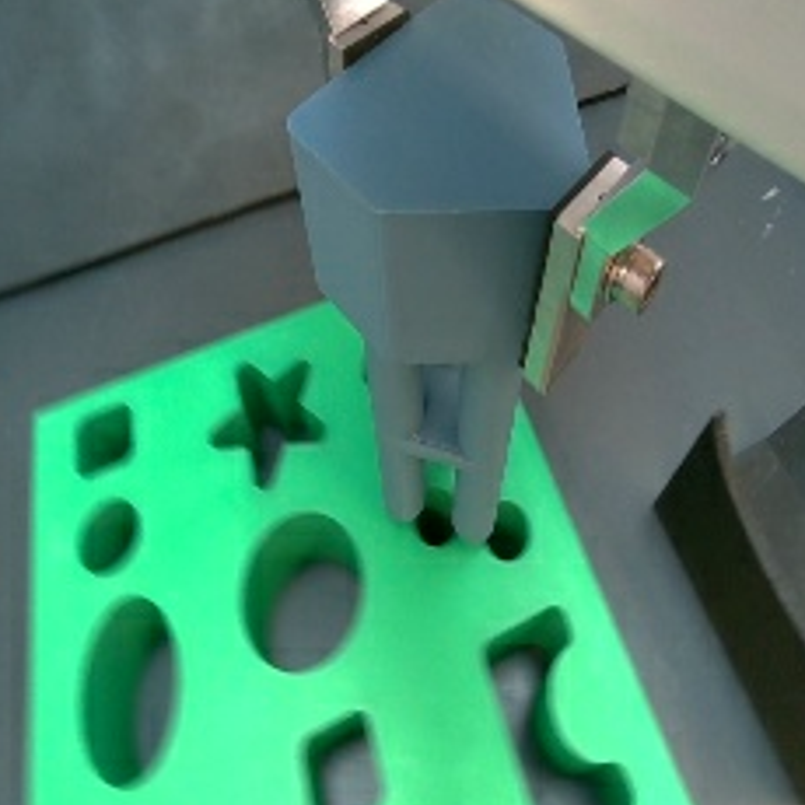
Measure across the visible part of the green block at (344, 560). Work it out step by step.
Real size ≈ 24.6 cm
Opposite edges: (33, 560), (582, 560)
Size in the image = 582 − 33 = 549 px
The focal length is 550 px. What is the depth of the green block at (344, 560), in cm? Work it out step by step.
Distance from the camera = focal length × real size ÷ size in the image = 550 × 24.6 ÷ 549 = 24.6 cm
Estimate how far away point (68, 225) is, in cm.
37.0
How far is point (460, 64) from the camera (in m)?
0.139
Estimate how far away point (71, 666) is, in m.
0.224
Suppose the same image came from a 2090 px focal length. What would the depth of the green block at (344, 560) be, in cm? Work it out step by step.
Distance from the camera = focal length × real size ÷ size in the image = 2090 × 24.6 ÷ 549 = 93.7 cm
